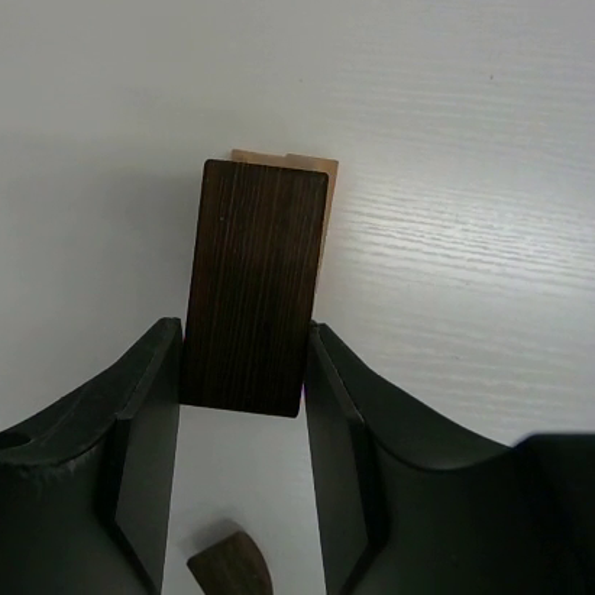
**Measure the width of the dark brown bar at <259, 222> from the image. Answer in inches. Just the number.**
1.1

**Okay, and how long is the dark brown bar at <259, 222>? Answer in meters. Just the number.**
0.058

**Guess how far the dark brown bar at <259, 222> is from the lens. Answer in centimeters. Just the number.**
13.2

